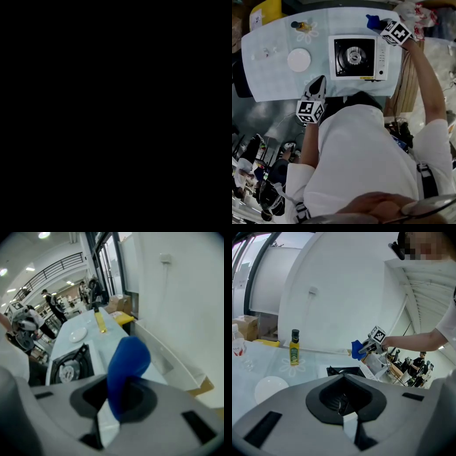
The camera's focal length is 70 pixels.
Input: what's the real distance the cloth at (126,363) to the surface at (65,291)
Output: Estimated: 621.2 centimetres.
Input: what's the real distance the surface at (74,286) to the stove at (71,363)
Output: Estimated: 593.2 centimetres.
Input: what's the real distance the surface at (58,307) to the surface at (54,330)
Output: Estimated: 111.7 centimetres.
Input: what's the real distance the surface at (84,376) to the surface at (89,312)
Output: Estimated: 83.5 centimetres.
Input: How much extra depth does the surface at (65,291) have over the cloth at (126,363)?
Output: Just about 339.8 centimetres.
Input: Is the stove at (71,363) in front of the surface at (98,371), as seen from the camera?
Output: No.
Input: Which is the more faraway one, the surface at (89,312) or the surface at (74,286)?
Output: The surface at (74,286) is farther.
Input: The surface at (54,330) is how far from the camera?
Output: 254.3 centimetres.
